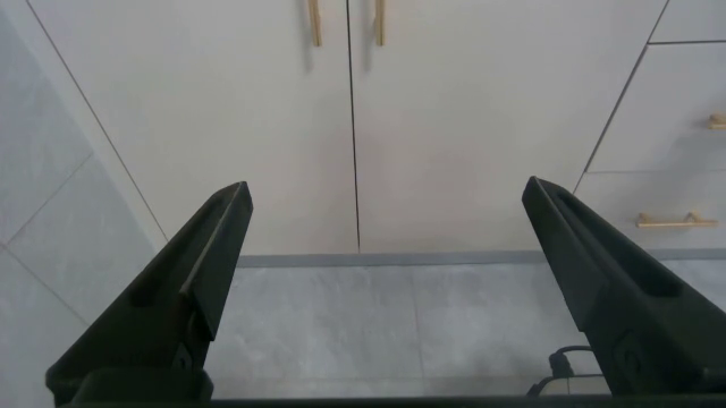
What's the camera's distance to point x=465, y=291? 84.1 cm
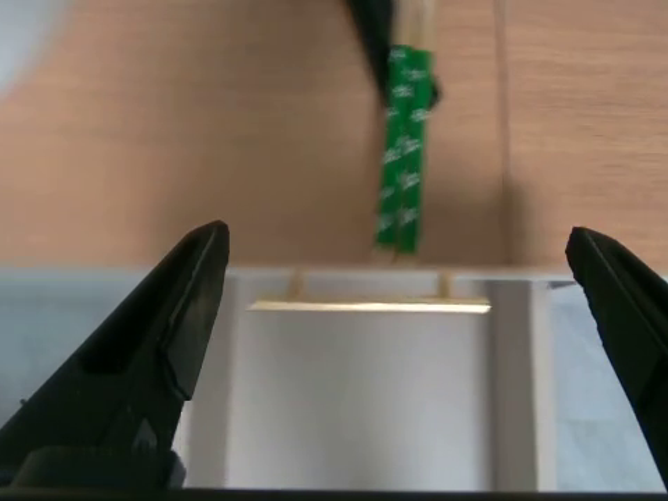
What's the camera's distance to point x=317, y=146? 19.8 cm
